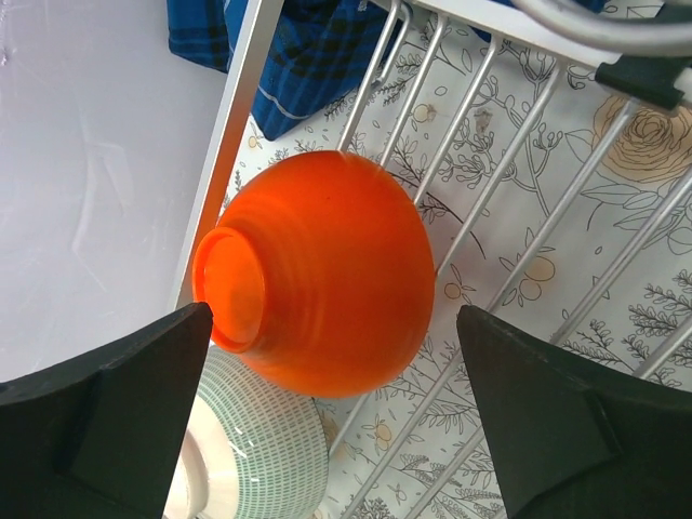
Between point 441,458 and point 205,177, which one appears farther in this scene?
point 441,458

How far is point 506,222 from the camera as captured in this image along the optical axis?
0.618 ft

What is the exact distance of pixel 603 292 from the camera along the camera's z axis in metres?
0.164

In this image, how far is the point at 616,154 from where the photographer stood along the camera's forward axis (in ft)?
0.521

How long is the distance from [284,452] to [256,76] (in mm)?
165

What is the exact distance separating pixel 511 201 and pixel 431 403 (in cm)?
10.1

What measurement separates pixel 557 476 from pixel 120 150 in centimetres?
31.2

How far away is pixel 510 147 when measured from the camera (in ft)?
0.496

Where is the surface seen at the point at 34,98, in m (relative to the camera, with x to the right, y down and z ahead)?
(-0.179, -0.097, 0.246)

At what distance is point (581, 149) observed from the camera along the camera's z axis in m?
0.166

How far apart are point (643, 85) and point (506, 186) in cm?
9.1

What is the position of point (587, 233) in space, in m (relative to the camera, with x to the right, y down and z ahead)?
(0.100, -0.012, 0.168)

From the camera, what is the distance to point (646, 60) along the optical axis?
9.5 cm

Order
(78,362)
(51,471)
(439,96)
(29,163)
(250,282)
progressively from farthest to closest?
1. (29,163)
2. (439,96)
3. (250,282)
4. (78,362)
5. (51,471)

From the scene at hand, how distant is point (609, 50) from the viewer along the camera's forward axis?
0.324 ft

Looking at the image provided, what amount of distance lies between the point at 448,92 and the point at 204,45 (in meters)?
0.174

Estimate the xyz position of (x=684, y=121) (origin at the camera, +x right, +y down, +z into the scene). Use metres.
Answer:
(0.120, -0.049, 0.145)

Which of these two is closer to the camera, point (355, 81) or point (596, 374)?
point (596, 374)

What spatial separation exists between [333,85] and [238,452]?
0.185 metres

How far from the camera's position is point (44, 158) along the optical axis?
10.39 inches

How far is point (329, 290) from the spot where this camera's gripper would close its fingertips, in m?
0.011

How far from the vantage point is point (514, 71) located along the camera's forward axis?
17.9 centimetres

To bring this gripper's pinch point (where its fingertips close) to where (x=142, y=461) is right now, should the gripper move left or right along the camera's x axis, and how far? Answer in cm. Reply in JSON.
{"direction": "left", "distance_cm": 4.5}

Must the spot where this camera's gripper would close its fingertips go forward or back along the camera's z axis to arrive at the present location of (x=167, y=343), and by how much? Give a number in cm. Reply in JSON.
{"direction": "back", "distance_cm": 3.5}

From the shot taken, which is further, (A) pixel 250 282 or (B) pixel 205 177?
(B) pixel 205 177

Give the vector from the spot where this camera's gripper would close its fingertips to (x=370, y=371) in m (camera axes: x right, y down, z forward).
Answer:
(0.014, 0.023, 0.013)

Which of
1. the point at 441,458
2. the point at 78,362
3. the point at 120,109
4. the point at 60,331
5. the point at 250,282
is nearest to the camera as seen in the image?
the point at 78,362
